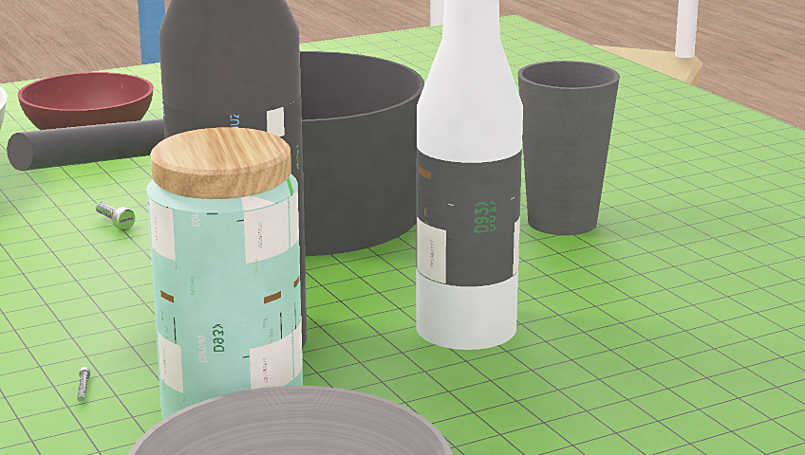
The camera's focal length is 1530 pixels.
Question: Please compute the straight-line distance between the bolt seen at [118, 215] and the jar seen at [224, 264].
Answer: 33.3 centimetres.

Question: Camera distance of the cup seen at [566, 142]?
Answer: 101.8 centimetres.

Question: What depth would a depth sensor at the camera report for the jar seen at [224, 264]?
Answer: 73.7 centimetres.

